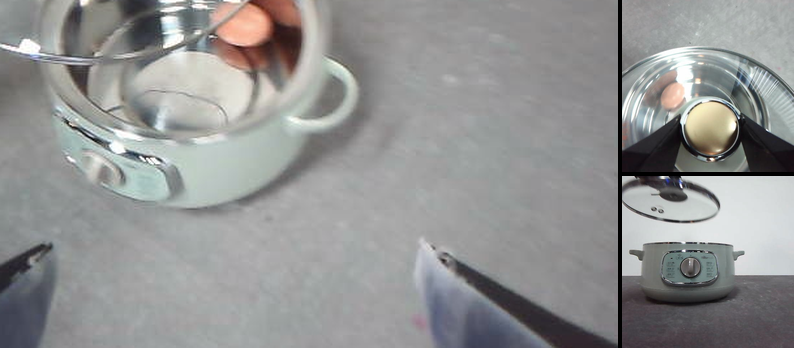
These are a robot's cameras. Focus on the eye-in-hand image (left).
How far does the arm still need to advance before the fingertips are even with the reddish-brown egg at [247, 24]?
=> about 44.5 centimeters
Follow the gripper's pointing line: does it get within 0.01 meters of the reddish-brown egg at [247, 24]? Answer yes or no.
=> no
